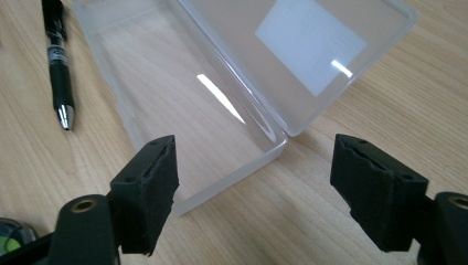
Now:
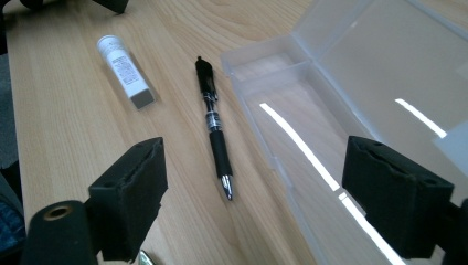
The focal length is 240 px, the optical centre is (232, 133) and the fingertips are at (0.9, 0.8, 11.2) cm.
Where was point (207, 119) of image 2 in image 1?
[48, 53]
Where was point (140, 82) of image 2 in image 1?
out of view
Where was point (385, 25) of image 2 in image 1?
out of view
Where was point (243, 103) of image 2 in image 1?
[91, 33]
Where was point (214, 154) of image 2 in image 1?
[52, 85]
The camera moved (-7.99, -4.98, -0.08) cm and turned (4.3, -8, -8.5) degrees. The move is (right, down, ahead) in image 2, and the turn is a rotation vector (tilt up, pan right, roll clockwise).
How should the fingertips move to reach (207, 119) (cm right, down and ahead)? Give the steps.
Same point in image 1: (48, 53)
Lens distortion: small
Corrected for the turn = (48, 53) rotated by (-4.3, 8, 8.5) degrees = (110, 57)
Shift in x = 110 - 207 = -97 px
Pixels from centre = 110 - 232 = -122 px
Depth = (focal length * move right - pixels from centre * move ahead) / shift = (240 * (-7.99) - (-122) * (-0.08)) / (-97) = (-1917.6 - 9.76) / (-97) = -1927.36 / (-97) = 19.9 cm
Right of the camera = (x - centre x) * depth / focal length = (207 - 232) * 19.9 / 240 = -2.1 cm
Down from the camera = (y - centre y) * depth / focal length = (119 - 133) * 19.9 / 240 = -1.2 cm
From the fingertips = (right, down, depth) - fingertips = (-2.1, -1.2, 19.9) - (0.9, 0.8, 11.2) = (-3.0, -2.0, 8.7) cm
Between the fingers? no
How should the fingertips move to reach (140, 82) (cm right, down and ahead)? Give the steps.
Same point in image 1: out of view, so can't triangulate
Depth ≈ 20.9 cm
Right of the camera = (x - centre x) * depth / focal length = (140 - 232) * 20.9 / 240 = -8.0 cm
Down from the camera = (y - centre y) * depth / focal length = (82 - 133) * 20.9 / 240 = -4.4 cm
From the fingertips = (right, down, depth) - fingertips = (-8.0, -4.4, 20.9) - (0.9, 0.8, 11.2) = (-8.9, -5.2, 9.7) cm
Between the fingers? no
